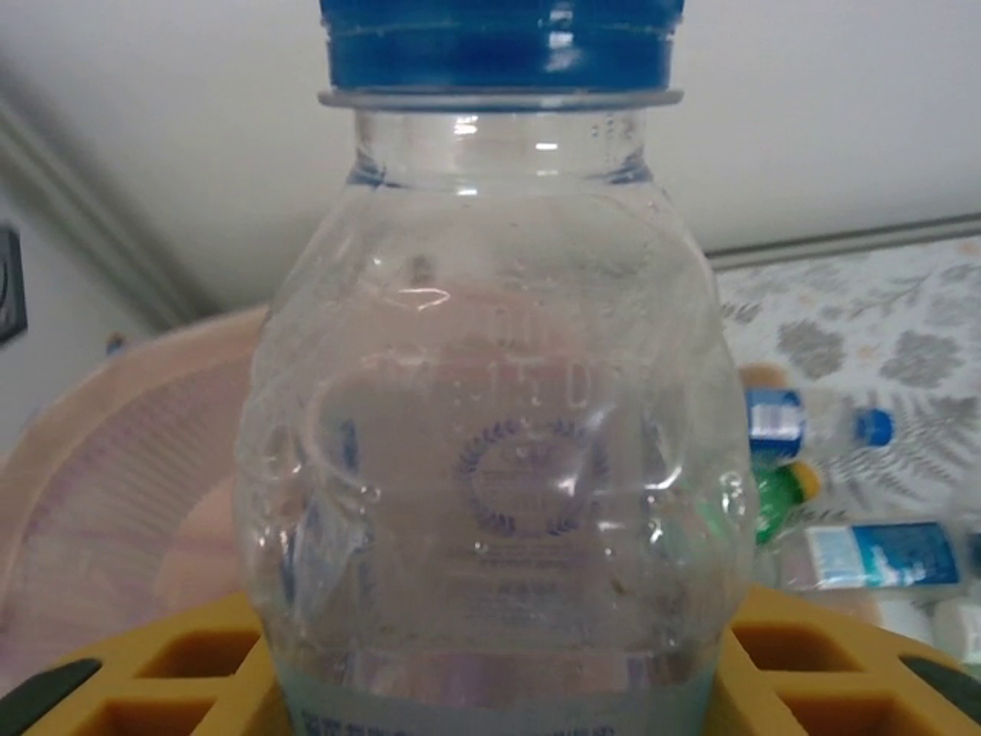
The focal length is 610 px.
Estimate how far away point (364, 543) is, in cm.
6.5
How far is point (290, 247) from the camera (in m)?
0.603
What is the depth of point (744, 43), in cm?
45.3
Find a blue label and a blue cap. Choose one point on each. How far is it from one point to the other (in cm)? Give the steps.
Blue label: pixel (774, 410), depth ≈ 45.8 cm
Blue cap: pixel (874, 422), depth ≈ 46.0 cm
Gap in the image plane ≈ 7.9 cm
Depth gap = 46.0 − 45.8 = 0.2 cm
Straight-line distance = √(gap in the image plane² + depth gap²) = √(7.9² + 0.2²) = 7.9 cm
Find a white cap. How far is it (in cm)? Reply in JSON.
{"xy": [955, 617], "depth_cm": 39.5}
